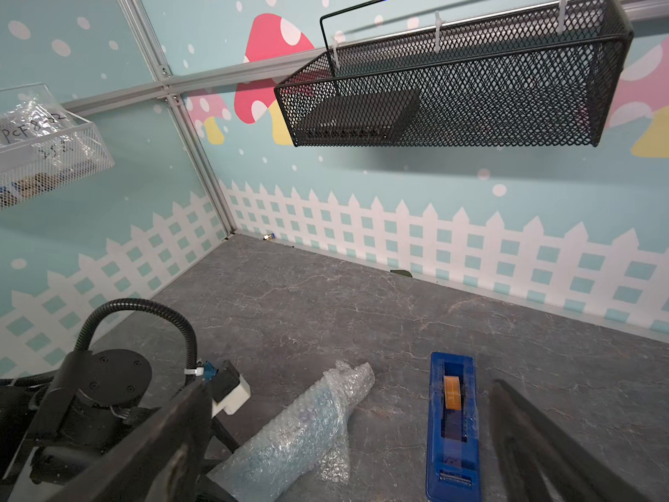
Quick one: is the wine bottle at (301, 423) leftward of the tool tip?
yep
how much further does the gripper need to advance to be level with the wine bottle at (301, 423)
Around 18.3cm forward.
